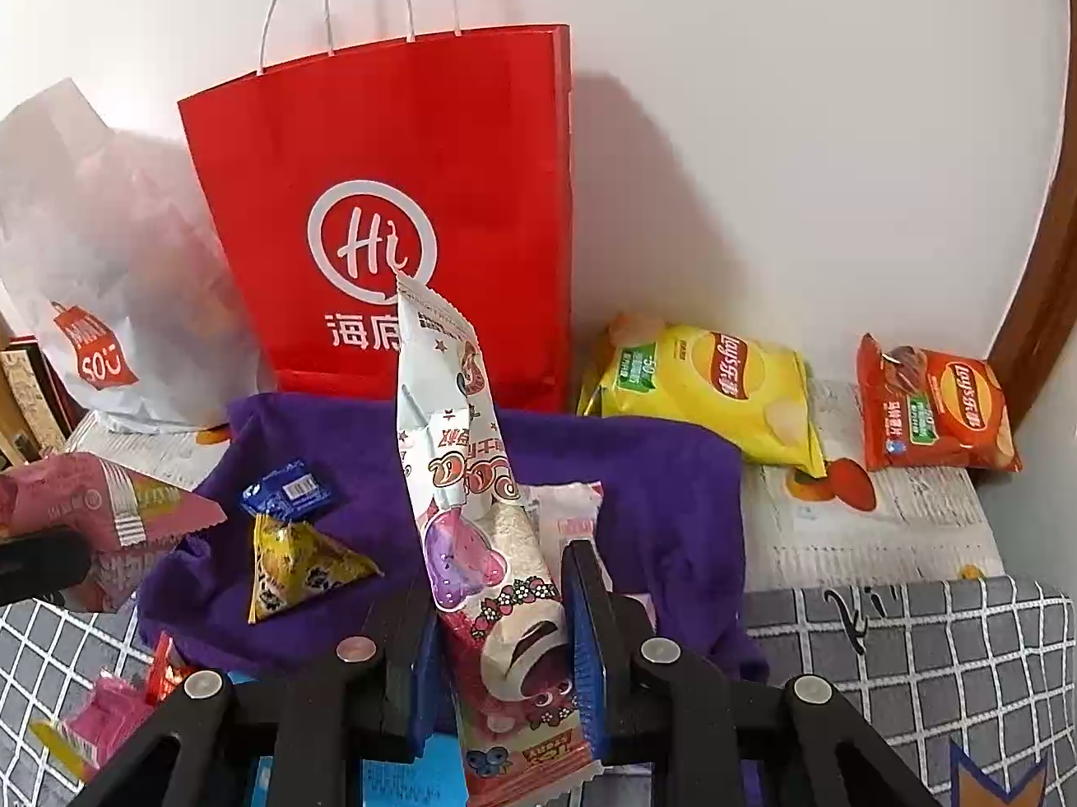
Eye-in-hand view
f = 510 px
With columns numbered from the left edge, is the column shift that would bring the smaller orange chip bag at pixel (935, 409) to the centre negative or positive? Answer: negative
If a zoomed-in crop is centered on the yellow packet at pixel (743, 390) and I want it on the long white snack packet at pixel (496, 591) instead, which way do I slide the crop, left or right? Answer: left
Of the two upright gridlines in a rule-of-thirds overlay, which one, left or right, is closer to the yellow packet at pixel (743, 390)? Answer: right
